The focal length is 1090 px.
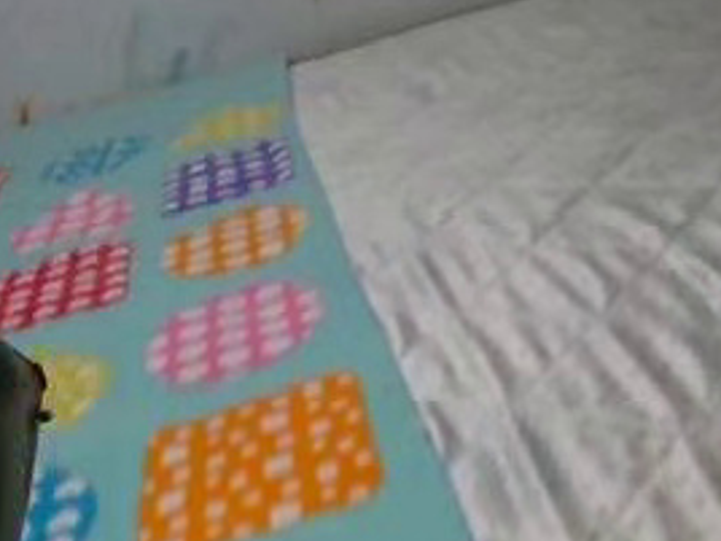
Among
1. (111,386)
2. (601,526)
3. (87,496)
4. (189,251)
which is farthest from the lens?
(189,251)

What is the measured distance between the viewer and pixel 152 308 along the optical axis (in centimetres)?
80.3

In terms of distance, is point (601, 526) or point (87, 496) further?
point (87, 496)

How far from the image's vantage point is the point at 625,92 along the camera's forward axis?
971 millimetres

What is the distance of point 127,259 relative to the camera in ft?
2.948

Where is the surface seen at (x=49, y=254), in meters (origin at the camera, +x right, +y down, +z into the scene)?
(-0.275, -0.014, 0.952)

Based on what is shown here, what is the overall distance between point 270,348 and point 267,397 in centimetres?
5.8

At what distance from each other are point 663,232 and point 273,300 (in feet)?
0.874

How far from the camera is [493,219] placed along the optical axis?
0.800 metres

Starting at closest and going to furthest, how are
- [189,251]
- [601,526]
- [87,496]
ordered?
[601,526], [87,496], [189,251]

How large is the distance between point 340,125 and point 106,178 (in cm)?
24.2

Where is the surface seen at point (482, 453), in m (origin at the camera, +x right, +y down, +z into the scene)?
(0.061, 0.092, 0.545)

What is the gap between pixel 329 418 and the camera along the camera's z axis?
0.611 meters

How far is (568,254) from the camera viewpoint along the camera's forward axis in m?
0.720

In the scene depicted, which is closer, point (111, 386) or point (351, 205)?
point (111, 386)

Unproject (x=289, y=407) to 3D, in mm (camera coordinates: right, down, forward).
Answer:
(-42, 80, 631)

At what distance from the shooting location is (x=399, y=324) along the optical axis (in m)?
0.690

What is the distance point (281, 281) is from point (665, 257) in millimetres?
270

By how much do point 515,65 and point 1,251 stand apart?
54.3cm

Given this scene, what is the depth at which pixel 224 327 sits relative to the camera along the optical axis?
2.452ft

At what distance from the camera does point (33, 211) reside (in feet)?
3.489

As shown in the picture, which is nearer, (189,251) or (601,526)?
(601,526)

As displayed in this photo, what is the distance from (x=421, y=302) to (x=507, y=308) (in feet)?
0.204
